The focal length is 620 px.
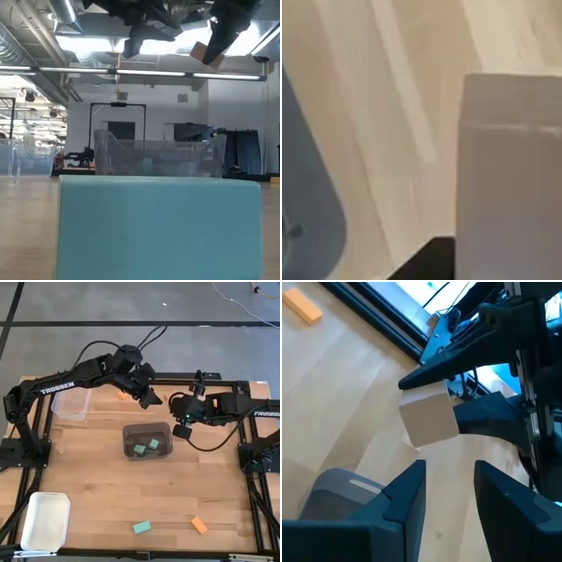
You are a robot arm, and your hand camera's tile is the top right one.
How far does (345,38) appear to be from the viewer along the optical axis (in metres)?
0.37

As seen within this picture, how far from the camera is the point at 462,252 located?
0.08 metres

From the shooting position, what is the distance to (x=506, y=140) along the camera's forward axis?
2.80 inches

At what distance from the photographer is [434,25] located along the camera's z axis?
39.4 cm

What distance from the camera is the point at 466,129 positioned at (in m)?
0.07

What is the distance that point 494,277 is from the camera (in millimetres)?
77

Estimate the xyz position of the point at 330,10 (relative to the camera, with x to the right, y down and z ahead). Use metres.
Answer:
(-0.053, -0.076, 0.372)

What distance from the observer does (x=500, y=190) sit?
0.240ft

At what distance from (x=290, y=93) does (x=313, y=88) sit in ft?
0.07

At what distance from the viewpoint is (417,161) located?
0.37m

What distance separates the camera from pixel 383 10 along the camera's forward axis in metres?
0.39

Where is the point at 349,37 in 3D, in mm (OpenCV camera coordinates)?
(-42, -61, 372)

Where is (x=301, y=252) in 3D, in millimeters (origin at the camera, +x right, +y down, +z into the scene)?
(-63, 60, 327)

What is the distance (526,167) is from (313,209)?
271 millimetres

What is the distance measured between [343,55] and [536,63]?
0.13 metres
